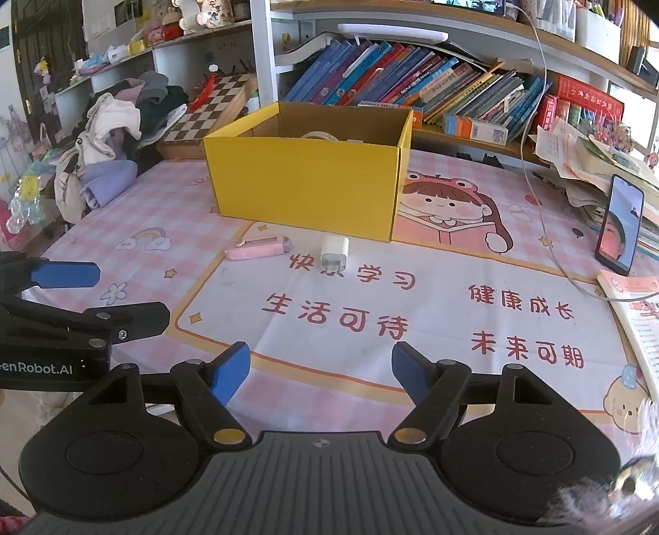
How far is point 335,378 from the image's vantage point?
231 mm

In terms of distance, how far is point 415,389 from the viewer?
0.327 feet

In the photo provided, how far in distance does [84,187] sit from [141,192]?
14.2 cm

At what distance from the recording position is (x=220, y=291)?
0.306 meters

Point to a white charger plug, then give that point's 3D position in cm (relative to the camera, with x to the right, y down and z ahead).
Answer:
[335,253], at (1.7, -2.0, 30.6)

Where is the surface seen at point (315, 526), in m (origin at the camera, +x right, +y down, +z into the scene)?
(0.000, 0.038, 0.035)

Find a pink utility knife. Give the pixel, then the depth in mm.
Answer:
[259,249], 335 mm

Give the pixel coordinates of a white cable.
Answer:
(543, 222)

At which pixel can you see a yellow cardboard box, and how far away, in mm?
(304,181), 333 mm

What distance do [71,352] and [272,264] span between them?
0.264 m

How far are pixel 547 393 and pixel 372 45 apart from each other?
0.725 meters

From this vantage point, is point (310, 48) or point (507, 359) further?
point (310, 48)

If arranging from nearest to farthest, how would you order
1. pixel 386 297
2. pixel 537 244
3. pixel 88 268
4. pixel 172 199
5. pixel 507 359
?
1. pixel 88 268
2. pixel 507 359
3. pixel 386 297
4. pixel 537 244
5. pixel 172 199

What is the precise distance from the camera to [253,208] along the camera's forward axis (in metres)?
0.384

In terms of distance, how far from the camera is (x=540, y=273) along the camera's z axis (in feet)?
0.999

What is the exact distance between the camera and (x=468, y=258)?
33.0 centimetres

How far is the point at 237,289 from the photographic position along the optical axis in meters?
0.307

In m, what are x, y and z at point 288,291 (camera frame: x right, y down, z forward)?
(-0.030, 0.018, 0.303)

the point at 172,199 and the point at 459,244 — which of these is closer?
the point at 459,244

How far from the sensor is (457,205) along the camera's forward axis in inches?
16.53

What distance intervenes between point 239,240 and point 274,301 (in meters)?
0.091
